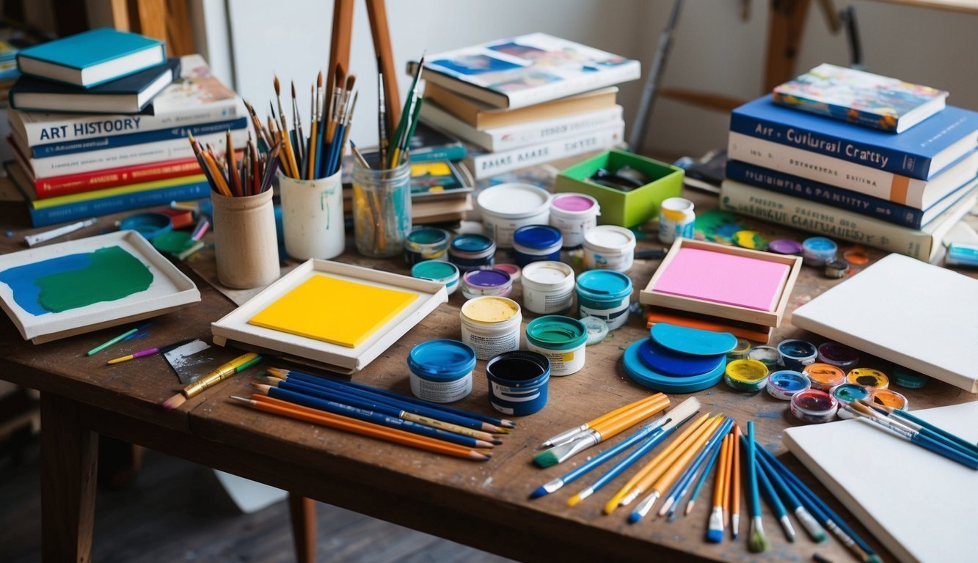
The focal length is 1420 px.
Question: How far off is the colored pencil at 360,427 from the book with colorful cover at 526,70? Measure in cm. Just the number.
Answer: 50.9

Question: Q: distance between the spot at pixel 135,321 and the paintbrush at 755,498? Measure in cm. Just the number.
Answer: 49.2

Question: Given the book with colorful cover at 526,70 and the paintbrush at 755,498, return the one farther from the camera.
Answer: book with colorful cover

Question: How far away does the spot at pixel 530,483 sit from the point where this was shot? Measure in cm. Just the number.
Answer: 93.5

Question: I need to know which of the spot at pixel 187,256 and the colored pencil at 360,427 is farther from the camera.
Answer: spot at pixel 187,256

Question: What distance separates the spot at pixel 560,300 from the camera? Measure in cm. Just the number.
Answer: 111.4

